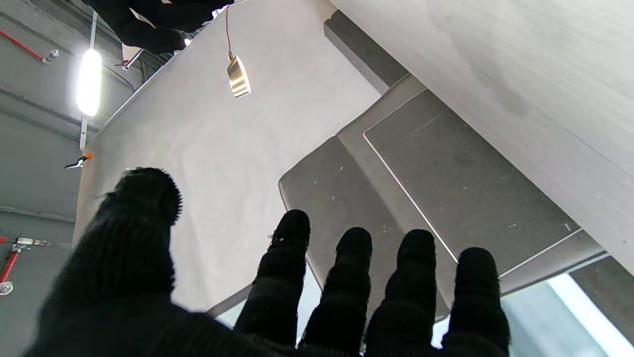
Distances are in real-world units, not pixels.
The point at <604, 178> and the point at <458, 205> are 7.9 inches apart.
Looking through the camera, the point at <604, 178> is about 9.0 inches away.
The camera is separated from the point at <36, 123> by 65.8 inches.
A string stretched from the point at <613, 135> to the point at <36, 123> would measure 97.9 inches.
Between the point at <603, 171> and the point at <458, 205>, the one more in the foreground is the point at <603, 171>.
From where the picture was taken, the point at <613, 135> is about 7.5 inches away.
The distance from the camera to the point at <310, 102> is 25.7 inches.
